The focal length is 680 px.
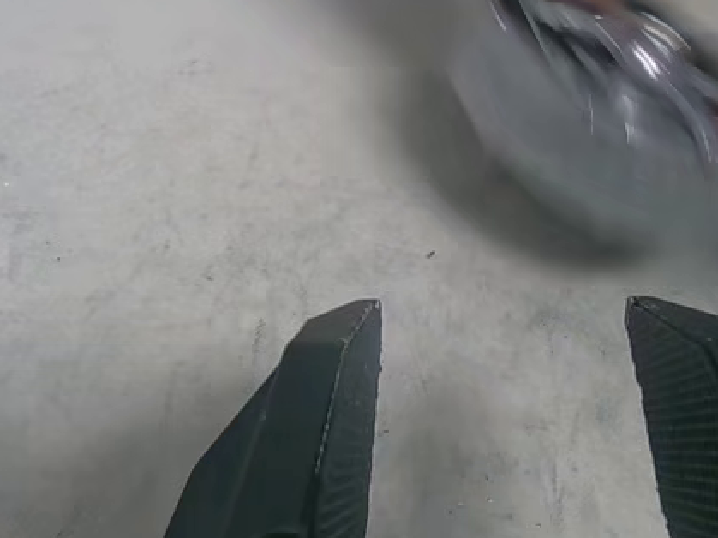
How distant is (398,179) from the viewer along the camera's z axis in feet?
0.57

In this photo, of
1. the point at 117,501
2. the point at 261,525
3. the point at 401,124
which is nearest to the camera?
the point at 261,525

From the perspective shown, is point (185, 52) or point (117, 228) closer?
point (117, 228)

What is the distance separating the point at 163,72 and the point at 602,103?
0.386 ft

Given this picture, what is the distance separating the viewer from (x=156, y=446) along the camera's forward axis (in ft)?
0.41

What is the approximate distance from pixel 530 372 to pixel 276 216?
0.225 feet

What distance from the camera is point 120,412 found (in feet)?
0.42

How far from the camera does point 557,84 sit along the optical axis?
0.15m

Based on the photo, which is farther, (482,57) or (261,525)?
(482,57)

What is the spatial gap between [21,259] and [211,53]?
0.277 feet

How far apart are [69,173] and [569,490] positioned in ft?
0.43

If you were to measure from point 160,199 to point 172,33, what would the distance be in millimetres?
68

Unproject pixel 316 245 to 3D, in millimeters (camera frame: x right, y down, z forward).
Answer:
(-9, -5, 157)

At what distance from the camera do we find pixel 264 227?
16.1 centimetres

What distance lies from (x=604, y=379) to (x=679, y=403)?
0.06m

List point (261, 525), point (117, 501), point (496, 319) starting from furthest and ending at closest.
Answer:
point (496, 319) → point (117, 501) → point (261, 525)

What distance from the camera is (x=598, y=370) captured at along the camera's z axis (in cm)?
14.4

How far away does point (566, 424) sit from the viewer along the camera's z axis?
13.4cm

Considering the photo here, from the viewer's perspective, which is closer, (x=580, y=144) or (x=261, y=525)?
(x=261, y=525)

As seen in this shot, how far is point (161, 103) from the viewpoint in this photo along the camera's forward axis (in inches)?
7.23

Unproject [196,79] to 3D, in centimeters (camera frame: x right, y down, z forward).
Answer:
(-4.4, -5.2, 19.2)

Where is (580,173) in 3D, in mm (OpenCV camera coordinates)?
(51, -22, 153)

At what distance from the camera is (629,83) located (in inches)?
5.82
